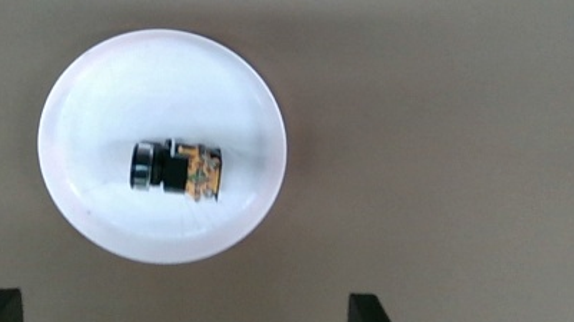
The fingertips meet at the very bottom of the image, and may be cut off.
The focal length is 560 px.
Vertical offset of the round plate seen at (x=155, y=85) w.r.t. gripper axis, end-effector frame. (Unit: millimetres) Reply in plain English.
That's 45 mm up, gripper frame.
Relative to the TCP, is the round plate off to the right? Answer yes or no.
no
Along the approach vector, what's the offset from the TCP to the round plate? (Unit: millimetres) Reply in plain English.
Still 257 mm.
